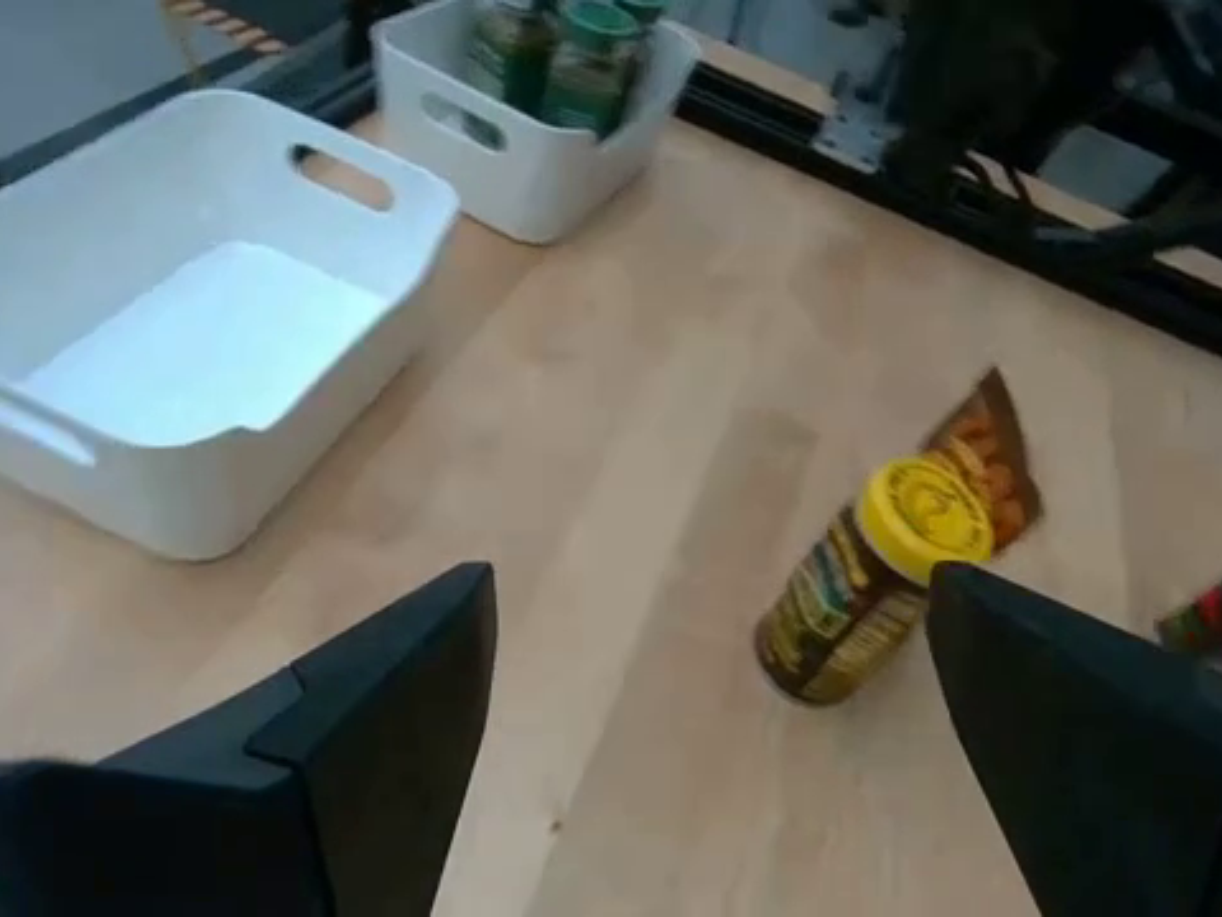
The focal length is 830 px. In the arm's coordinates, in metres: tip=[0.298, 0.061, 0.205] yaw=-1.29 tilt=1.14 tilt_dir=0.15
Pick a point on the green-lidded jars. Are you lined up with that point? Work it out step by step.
Green-lidded jars: pixel (571, 59)
Going straight down, the gripper lands: below the image
Offset right in the image ≈ -0.022 m
Offset up in the image ≈ 0.440 m
Image right, in the arm's axes = (cos(yaw), sin(yaw)) = (cos(-1.29), sin(-1.29)) = (0.277, -0.961)
Image up, in the arm's axes = (-sin(yaw), cos(yaw)) = (0.961, 0.277)
Move = offset right * image right + offset up * image up = -0.022 * (0.277, -0.961) + 0.440 * (0.961, 0.277) = (0.417, 0.143) m
Goal = tip + move = (0.298, 0.061) + (0.417, 0.143) = (0.715, 0.204) m
Length of the move = sqrt(0.417^2 + 0.143^2) = 0.441 m
Lined up (within 0.02 m)? 0.441 >= 0.02, so no
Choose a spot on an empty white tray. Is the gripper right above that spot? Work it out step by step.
Empty white tray: pixel (192, 332)
Going straight down, the gripper lands: below the image
Offset right in the image ≈ -0.173 m
Offset up in the image ≈ 0.254 m
Image right, in the arm's axes = (cos(yaw), sin(yaw)) = (cos(-1.29), sin(-1.29)) = (0.277, -0.961)
Image up, in the arm's axes = (-sin(yaw), cos(yaw)) = (0.961, 0.277)
Move = offset right * image right + offset up * image up = -0.173 * (0.277, -0.961) + 0.254 * (0.961, 0.277) = (0.196, 0.237) m
Goal = tip + move = (0.298, 0.061) + (0.196, 0.237) = (0.494, 0.298) m
Length of the move = sqrt(0.196^2 + 0.237^2) = 0.308 m
Lined up (within 0.02 m)? 0.308 >= 0.02, so no
